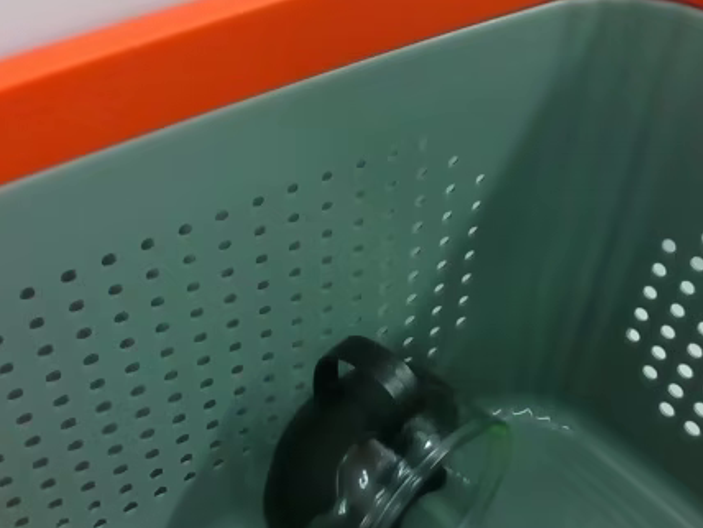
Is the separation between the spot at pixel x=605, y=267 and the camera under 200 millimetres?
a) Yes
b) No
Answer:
b)
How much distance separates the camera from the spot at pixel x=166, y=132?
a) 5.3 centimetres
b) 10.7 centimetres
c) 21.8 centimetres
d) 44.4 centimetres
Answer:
c)
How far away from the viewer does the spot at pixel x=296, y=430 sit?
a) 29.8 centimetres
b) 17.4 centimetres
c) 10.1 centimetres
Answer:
a)
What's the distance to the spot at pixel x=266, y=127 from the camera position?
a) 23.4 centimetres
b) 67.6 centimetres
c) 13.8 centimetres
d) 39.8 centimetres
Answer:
a)
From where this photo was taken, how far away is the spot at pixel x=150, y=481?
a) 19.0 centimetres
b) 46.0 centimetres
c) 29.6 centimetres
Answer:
c)
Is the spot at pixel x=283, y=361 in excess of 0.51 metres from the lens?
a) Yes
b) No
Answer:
b)
